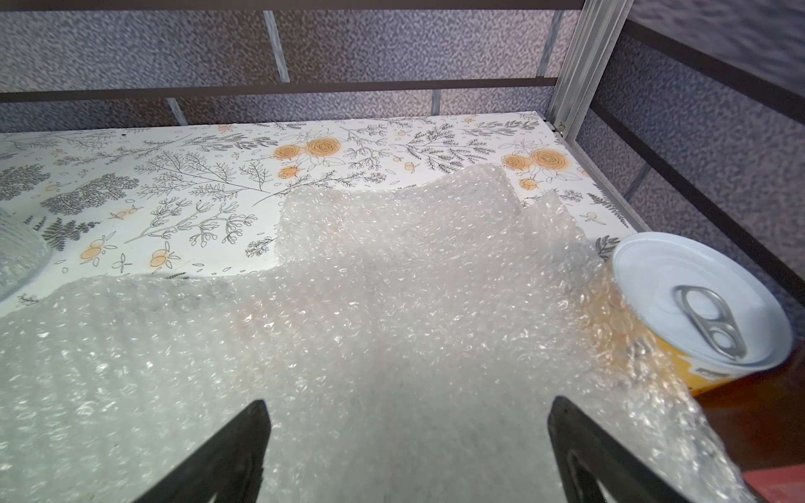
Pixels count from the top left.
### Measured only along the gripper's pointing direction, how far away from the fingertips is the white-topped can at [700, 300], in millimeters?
54 millimeters

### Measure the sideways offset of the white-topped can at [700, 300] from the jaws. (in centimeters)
Right by 14.5 centimeters

